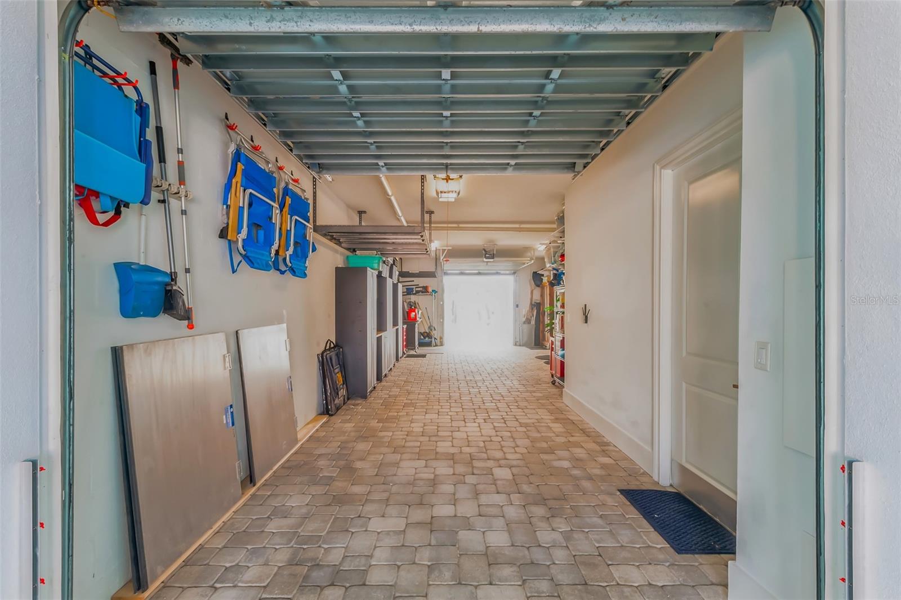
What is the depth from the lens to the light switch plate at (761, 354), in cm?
152.7
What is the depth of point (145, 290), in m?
1.639
